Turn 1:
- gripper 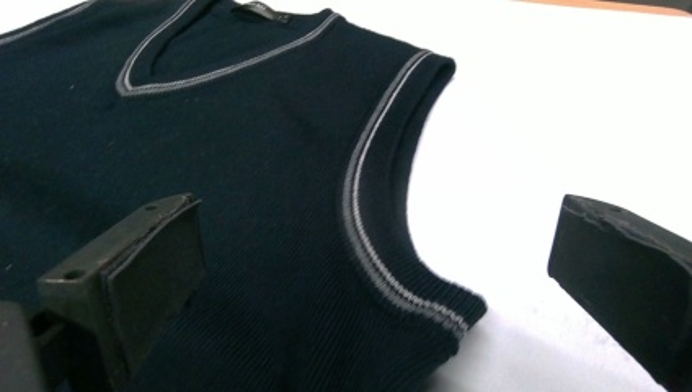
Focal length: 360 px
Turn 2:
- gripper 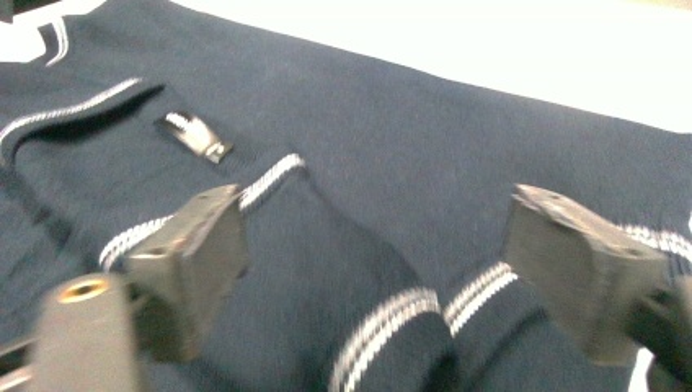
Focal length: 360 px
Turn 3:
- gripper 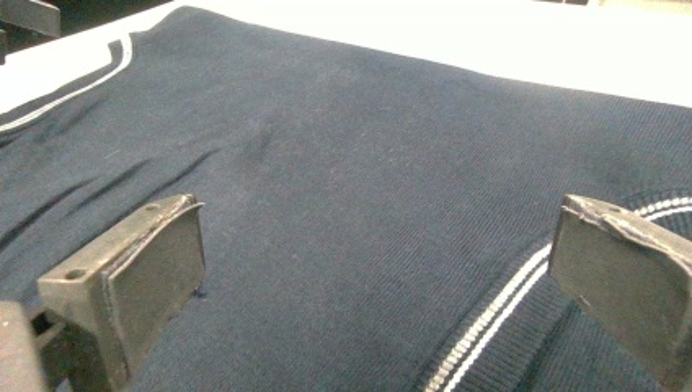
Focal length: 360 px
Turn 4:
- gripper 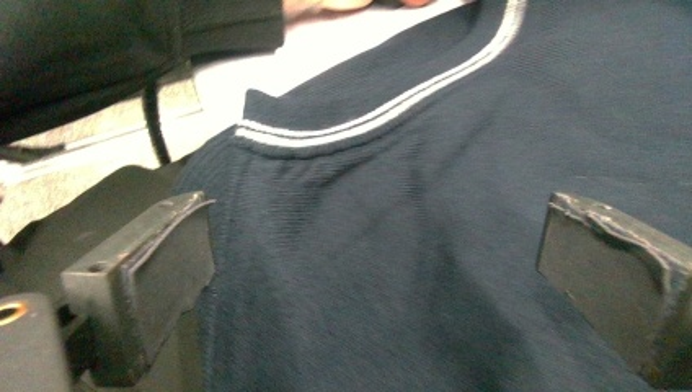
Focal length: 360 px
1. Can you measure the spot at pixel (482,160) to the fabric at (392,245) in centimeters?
5.5 centimetres
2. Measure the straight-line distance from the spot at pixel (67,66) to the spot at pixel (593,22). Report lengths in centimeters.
26.0 centimetres
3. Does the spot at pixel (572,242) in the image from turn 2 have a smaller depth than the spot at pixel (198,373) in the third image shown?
yes
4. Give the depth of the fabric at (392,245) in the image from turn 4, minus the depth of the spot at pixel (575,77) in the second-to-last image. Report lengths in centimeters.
-15.4 centimetres
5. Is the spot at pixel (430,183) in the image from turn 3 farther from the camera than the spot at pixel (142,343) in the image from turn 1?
yes
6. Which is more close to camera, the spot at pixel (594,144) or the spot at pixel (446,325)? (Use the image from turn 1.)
the spot at pixel (446,325)
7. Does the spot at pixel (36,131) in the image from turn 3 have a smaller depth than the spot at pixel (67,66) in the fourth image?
no
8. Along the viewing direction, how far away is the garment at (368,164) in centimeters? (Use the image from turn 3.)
21.1 centimetres
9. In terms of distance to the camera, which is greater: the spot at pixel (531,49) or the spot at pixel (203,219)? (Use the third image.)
the spot at pixel (531,49)
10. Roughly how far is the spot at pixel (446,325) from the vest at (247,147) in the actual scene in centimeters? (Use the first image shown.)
14.1 centimetres
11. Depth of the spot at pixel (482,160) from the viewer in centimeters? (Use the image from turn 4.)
14.4 centimetres
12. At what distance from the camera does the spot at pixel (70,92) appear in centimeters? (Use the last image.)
15.4 centimetres
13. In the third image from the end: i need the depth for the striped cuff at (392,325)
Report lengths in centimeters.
13.4 centimetres
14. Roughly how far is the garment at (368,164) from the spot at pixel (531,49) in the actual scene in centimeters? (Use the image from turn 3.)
21.7 centimetres
